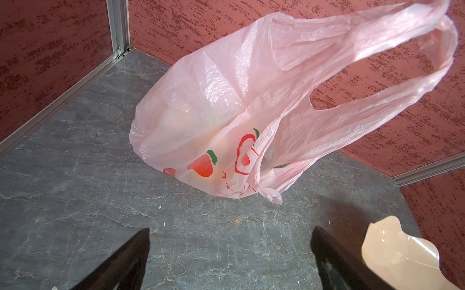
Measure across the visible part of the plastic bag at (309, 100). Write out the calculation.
Actual span: about 17.2 cm
Opposite edges: (251, 23), (344, 146)
Apparent span = sqrt((344 - 251)^2 + (146 - 23)^2) = 154 px
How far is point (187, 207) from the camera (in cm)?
31.4
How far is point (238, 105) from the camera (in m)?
0.22
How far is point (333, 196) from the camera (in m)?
0.50
